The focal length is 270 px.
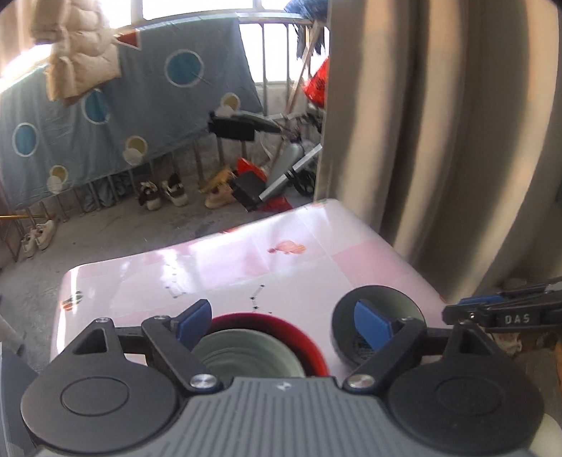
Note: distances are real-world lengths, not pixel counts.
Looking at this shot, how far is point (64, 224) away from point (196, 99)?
1.261 metres

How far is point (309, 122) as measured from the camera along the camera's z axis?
1318 mm

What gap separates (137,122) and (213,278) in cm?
136.4

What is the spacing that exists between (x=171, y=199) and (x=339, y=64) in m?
1.297

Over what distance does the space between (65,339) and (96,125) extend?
56.12 inches

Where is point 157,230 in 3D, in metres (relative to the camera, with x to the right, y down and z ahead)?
(-0.671, 0.007, 1.342)

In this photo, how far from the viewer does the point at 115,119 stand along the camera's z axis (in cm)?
124.6

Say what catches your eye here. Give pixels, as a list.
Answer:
- single bowl (384,307)

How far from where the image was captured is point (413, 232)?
688mm

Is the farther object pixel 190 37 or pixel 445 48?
pixel 190 37

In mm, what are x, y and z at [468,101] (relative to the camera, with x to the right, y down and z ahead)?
(535, -369, 561)

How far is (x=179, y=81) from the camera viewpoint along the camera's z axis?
4.189ft

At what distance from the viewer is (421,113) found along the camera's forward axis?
0.532 m

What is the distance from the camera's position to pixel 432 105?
494 mm

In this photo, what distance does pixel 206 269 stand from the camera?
0.420m

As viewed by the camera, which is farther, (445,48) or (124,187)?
(124,187)

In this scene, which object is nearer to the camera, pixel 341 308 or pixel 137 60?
pixel 341 308

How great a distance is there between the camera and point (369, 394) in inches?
2.11
